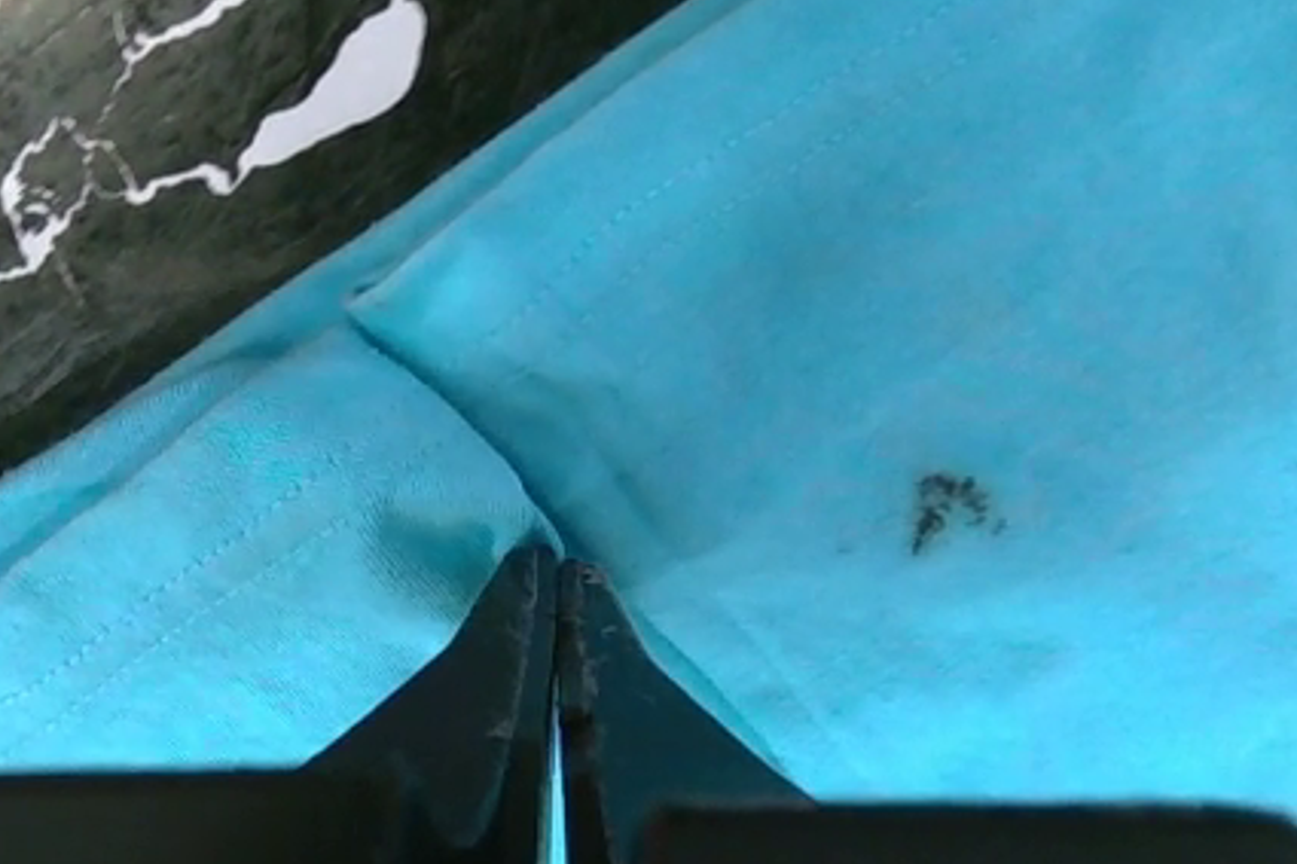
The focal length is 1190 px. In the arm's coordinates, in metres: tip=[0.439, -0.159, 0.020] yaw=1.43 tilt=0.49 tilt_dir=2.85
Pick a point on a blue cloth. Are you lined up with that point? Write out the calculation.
Blue cloth: at (1091, 175)
Where the gripper would land: (557, 580)
Error right in the image: about 0.061 m
Error up in the image: about 0.052 m
Image right, in the arm's axes = (cos(yaw), sin(yaw)) = (cos(1.43), sin(1.43)) = (0.140, 0.990)
Image up, in the arm's axes = (-sin(yaw), cos(yaw)) = (-0.990, 0.140)
Move = error right * image right + error up * image up = 0.061 * (0.140, 0.990) + 0.052 * (-0.990, 0.140) = (-0.043, 0.068) m
Goal = tip + move = (0.439, -0.159) + (-0.043, 0.068) = (0.396, -0.091) m
Distance to move = sqrt((-0.043)^2 + 0.068^2) = 0.080 m
Lined up (within 0.02 m)? 0.080 >= 0.02, so no
